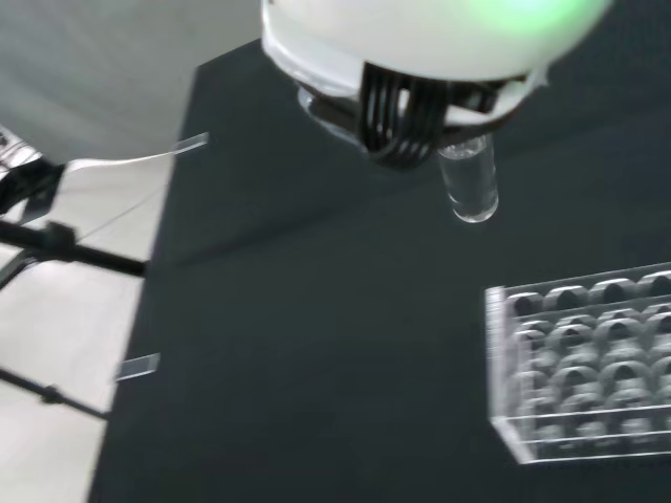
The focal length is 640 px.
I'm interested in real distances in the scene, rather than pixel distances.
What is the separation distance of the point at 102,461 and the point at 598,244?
16.72 inches

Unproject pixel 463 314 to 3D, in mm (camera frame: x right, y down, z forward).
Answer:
(90, 45, 461)

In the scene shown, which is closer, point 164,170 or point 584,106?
point 584,106

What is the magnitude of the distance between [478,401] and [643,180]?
7.75 inches

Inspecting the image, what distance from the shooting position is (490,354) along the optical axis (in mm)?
435

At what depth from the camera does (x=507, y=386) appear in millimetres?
353

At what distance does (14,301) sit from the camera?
2.006m

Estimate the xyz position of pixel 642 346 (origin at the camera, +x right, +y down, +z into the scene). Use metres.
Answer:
(0.184, 0.057, 0.392)

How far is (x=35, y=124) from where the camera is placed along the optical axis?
194.8 centimetres

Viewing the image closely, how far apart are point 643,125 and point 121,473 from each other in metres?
0.487

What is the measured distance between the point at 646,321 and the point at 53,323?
1.776 meters

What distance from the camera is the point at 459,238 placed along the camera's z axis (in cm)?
49.9

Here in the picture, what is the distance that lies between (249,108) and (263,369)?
0.343 meters

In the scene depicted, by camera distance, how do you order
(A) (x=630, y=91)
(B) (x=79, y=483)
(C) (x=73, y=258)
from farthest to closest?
1. (B) (x=79, y=483)
2. (C) (x=73, y=258)
3. (A) (x=630, y=91)

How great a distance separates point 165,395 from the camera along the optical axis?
54.5 cm

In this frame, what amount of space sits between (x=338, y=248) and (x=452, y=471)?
21.6cm

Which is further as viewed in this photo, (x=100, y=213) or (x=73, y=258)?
(x=100, y=213)

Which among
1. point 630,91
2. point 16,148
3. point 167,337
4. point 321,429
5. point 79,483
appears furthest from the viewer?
point 16,148

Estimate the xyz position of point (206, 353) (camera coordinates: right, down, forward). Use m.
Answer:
(-0.114, 0.087, 0.551)

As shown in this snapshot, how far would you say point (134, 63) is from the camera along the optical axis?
5.391 ft

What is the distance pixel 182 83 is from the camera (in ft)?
5.530

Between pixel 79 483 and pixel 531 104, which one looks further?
pixel 79 483

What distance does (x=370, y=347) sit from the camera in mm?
480
